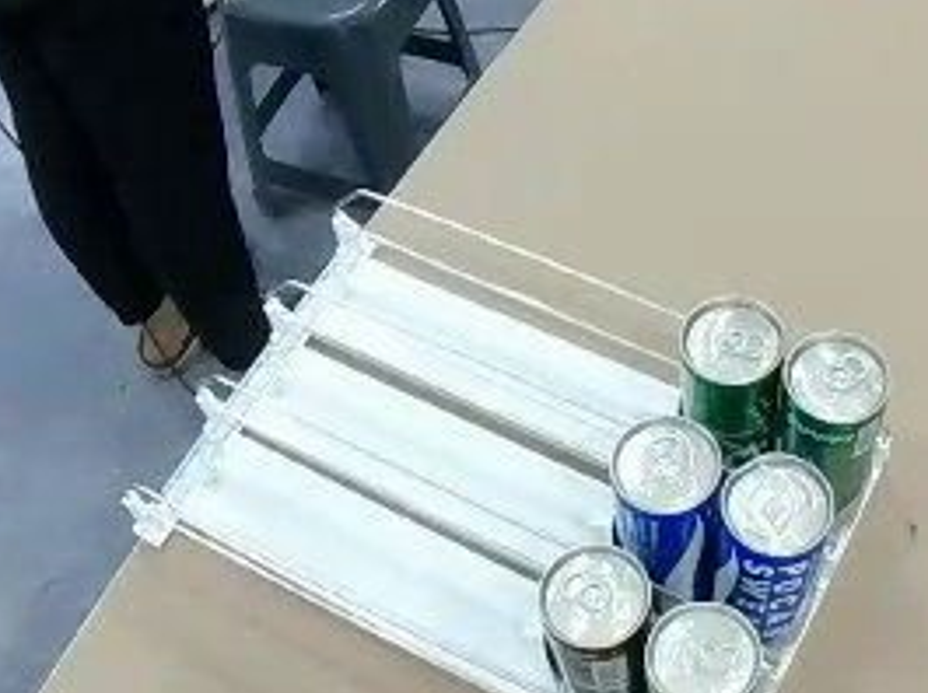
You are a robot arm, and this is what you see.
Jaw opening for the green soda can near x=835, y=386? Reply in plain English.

Just about 1.8 inches.

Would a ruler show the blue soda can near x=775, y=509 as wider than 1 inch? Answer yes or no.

Yes

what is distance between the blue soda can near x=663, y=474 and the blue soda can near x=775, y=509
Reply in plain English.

That's roughly 2.1 inches.

